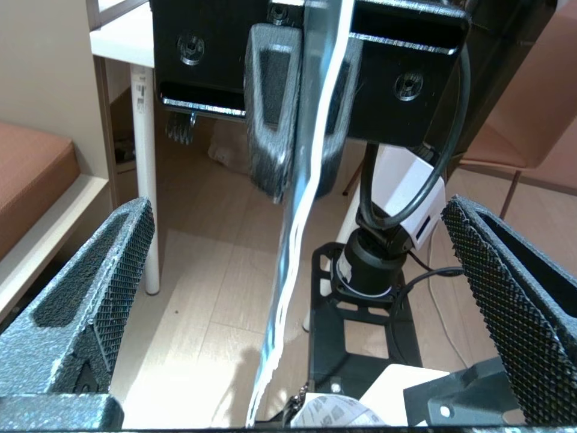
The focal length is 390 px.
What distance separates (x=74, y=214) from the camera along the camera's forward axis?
29.12 inches

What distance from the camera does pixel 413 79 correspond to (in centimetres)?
13.5

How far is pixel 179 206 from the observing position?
141.3 cm

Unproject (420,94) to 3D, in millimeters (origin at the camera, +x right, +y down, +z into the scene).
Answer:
(45, -42, 138)

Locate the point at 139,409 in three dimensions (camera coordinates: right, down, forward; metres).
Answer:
(-0.352, 0.452, 0.887)

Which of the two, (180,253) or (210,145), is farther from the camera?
(210,145)

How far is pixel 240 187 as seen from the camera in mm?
1601

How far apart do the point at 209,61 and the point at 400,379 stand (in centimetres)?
21.8

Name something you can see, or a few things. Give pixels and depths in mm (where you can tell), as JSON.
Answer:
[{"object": "sign", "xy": [282, 283]}, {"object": "chair", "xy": [561, 89], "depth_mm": 1207}, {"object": "white table leg", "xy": [145, 181], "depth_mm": 846}]

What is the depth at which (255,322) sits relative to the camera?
115.5cm

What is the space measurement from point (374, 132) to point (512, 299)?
80 millimetres

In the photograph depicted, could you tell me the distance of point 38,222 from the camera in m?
0.697

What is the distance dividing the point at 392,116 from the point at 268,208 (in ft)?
4.613

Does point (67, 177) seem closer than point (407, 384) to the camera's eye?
No

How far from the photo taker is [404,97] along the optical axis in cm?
13.8

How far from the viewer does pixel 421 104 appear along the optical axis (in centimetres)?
14.0

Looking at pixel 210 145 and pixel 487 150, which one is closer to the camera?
pixel 487 150

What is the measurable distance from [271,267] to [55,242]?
0.749 meters
